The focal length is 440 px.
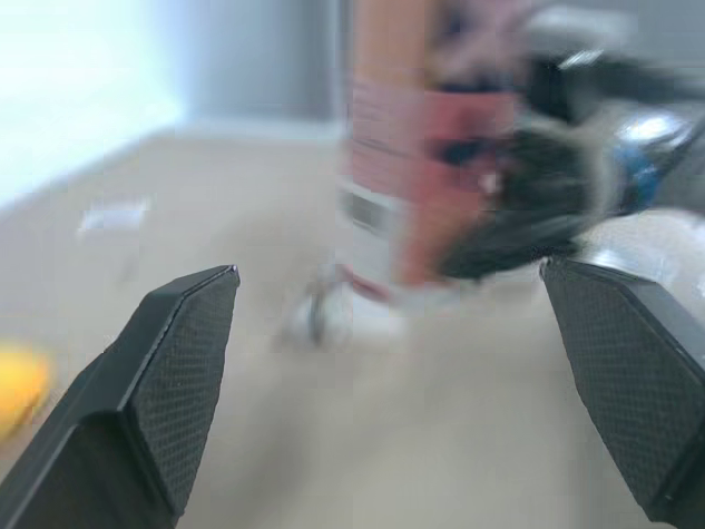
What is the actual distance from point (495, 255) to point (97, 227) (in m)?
0.415

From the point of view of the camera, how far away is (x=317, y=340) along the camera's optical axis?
30.0 centimetres

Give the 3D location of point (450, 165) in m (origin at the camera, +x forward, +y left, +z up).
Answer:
(0.162, -0.036, 0.037)

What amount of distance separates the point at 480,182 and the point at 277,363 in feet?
0.581

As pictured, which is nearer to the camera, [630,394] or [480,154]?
[630,394]

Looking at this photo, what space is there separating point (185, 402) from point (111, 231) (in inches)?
16.76

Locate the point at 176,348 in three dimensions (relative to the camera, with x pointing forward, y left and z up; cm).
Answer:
(6.9, 2.8, -1.3)

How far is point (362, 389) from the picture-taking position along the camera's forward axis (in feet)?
0.874

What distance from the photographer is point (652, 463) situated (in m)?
0.065

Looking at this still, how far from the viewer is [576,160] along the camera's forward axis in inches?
7.58

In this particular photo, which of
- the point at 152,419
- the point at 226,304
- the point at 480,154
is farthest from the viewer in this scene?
the point at 480,154

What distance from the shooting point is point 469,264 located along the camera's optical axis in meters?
0.180

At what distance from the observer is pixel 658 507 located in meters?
0.064

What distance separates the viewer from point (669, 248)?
15.17 inches

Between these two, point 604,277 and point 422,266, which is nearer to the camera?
point 604,277

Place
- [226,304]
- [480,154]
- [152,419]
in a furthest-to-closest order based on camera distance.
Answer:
1. [480,154]
2. [226,304]
3. [152,419]

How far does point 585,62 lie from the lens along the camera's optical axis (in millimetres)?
182

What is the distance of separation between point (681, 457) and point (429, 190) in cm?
12.2

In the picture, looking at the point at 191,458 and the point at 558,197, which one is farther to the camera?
the point at 558,197

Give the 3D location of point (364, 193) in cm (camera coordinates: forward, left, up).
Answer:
(18.9, -0.5, 3.1)

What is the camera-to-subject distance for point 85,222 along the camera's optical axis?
0.454m
